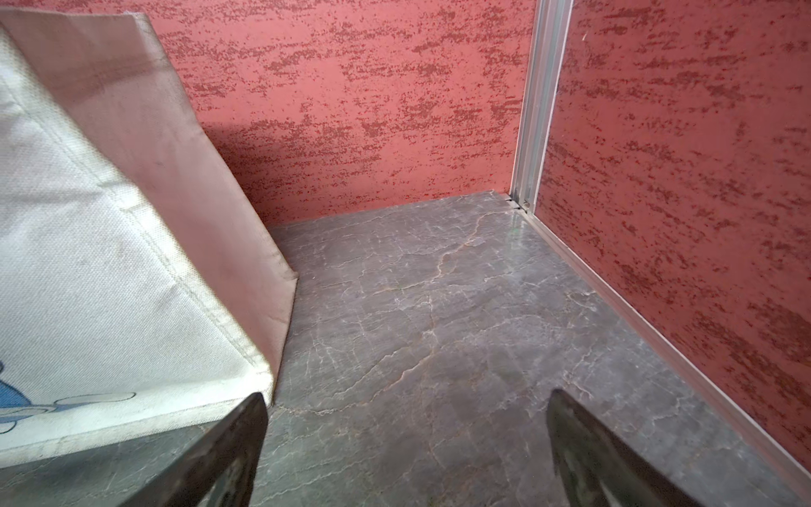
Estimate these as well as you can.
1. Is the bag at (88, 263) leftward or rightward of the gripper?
Left
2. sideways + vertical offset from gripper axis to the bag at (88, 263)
0.150m left / 0.021m up
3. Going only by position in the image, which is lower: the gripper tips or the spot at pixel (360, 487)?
The spot at pixel (360, 487)
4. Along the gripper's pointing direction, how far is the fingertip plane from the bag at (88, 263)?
Around 0.055m
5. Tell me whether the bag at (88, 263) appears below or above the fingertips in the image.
Above
